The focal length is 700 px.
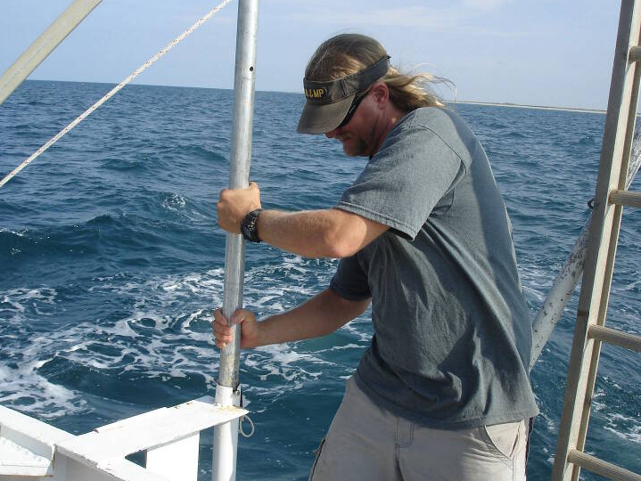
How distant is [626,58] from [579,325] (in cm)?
74

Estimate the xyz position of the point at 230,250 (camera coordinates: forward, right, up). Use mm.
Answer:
(1788, -231, -26)

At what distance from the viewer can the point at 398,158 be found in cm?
144

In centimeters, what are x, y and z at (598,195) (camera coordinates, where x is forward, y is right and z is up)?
(192, 76, 12)

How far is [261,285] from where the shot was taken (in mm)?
8219

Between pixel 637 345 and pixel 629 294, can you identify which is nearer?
pixel 637 345

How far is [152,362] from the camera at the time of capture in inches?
243

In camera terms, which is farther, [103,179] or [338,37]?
[103,179]

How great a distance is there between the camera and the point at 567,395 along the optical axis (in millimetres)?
2064

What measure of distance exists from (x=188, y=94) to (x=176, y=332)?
70.3 m

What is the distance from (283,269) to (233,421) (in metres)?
6.95

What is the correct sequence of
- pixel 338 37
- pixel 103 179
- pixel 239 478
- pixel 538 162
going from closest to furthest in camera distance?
pixel 338 37 → pixel 239 478 → pixel 103 179 → pixel 538 162

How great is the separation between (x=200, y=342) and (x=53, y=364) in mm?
1322

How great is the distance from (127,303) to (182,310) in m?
0.68

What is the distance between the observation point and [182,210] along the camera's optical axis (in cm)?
1242

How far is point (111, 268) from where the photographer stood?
894 centimetres

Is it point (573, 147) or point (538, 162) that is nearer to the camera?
point (538, 162)

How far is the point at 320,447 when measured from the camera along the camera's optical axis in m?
1.97

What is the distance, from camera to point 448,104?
1958 mm

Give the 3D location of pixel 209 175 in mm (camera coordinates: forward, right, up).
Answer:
(16493, -2612, 1548)

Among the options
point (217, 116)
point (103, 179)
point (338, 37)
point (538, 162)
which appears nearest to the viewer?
point (338, 37)

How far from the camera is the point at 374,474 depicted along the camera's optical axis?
5.97ft

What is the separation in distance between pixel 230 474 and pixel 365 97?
3.60 ft
